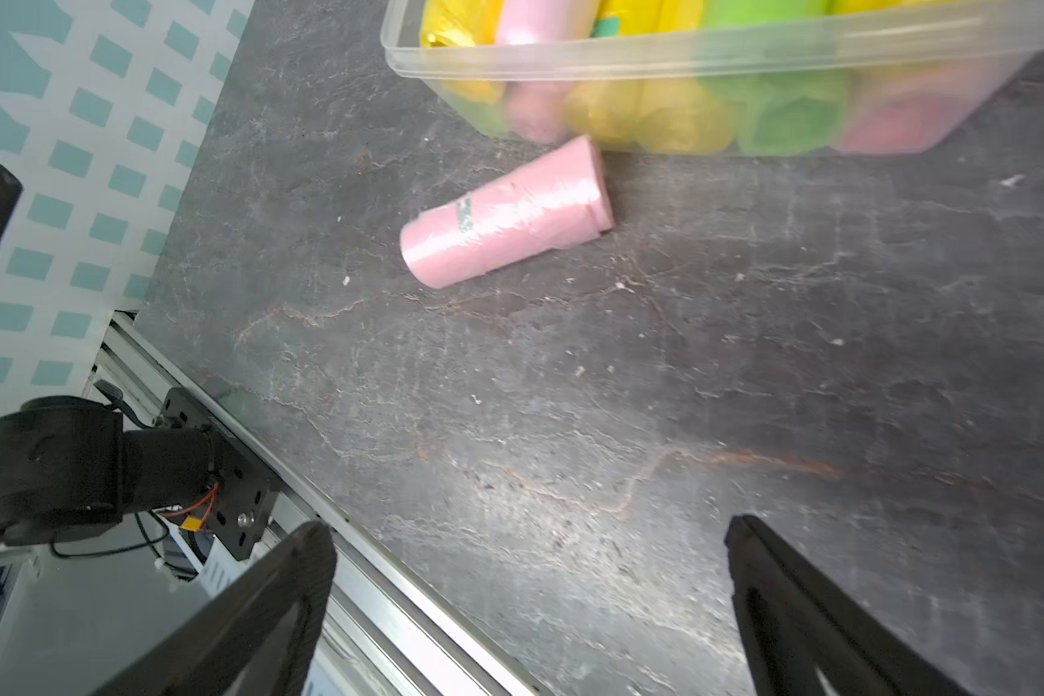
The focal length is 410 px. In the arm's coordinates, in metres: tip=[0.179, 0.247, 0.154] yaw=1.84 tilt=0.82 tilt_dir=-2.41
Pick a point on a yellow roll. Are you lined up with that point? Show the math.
Yellow roll: pixel (459, 25)
Spot straight below the gripper: (642, 485)
Offset right in the image: about -0.062 m
Offset up in the image: about 0.218 m
Image right, in the arm's axes = (cos(yaw), sin(yaw)) = (cos(1.84), sin(1.84)) = (-0.266, 0.964)
Image up, in the arm's axes = (-sin(yaw), cos(yaw)) = (-0.964, -0.266)
Move = offset right * image right + offset up * image up = -0.062 * (-0.266, 0.964) + 0.218 * (-0.964, -0.266) = (-0.194, -0.118) m
Goal = tip + move = (0.179, 0.247) + (-0.194, -0.118) = (-0.015, 0.129) m
Length of the move = sqrt((-0.194)^2 + (-0.118)^2) = 0.227 m
Lined up (within 0.02 m)? 0.227 >= 0.02, so no
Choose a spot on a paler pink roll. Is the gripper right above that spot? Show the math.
Paler pink roll: pixel (544, 209)
Spot straight below the gripper: (642, 485)
Offset right in the image: about -0.038 m
Offset up in the image: about 0.142 m
Image right, in the arm's axes = (cos(yaw), sin(yaw)) = (cos(1.84), sin(1.84)) = (-0.266, 0.964)
Image up, in the arm's axes = (-sin(yaw), cos(yaw)) = (-0.964, -0.266)
Move = offset right * image right + offset up * image up = -0.038 * (-0.266, 0.964) + 0.142 * (-0.964, -0.266) = (-0.127, -0.074) m
Goal = tip + move = (0.179, 0.247) + (-0.127, -0.074) = (0.052, 0.173) m
Length of the move = sqrt((-0.127)^2 + (-0.074)^2) = 0.147 m
Lined up (within 0.02 m)? 0.147 >= 0.02, so no
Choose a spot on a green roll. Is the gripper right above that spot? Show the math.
Green roll: pixel (794, 105)
Spot straight below the gripper: (642, 485)
Offset right in the image: about 0.085 m
Offset up in the image: about 0.159 m
Image right, in the arm's axes = (cos(yaw), sin(yaw)) = (cos(1.84), sin(1.84)) = (-0.266, 0.964)
Image up, in the arm's axes = (-sin(yaw), cos(yaw)) = (-0.964, -0.266)
Move = offset right * image right + offset up * image up = 0.085 * (-0.266, 0.964) + 0.159 * (-0.964, -0.266) = (-0.176, 0.040) m
Goal = tip + move = (0.179, 0.247) + (-0.176, 0.040) = (0.003, 0.287) m
Length of the move = sqrt((-0.176)^2 + 0.040^2) = 0.180 m
Lined up (within 0.02 m)? 0.180 >= 0.02, so no
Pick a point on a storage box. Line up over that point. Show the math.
Storage box: pixel (906, 101)
Spot straight below the gripper: (642, 485)
Offset right in the image: about 0.123 m
Offset up in the image: about 0.151 m
Image right, in the arm's axes = (cos(yaw), sin(yaw)) = (cos(1.84), sin(1.84)) = (-0.266, 0.964)
Image up, in the arm's axes = (-sin(yaw), cos(yaw)) = (-0.964, -0.266)
Move = offset right * image right + offset up * image up = 0.123 * (-0.266, 0.964) + 0.151 * (-0.964, -0.266) = (-0.178, 0.078) m
Goal = tip + move = (0.179, 0.247) + (-0.178, 0.078) = (0.001, 0.325) m
Length of the move = sqrt((-0.178)^2 + 0.078^2) = 0.194 m
Lined up already (within 0.02 m)? 0.194 >= 0.02, so no
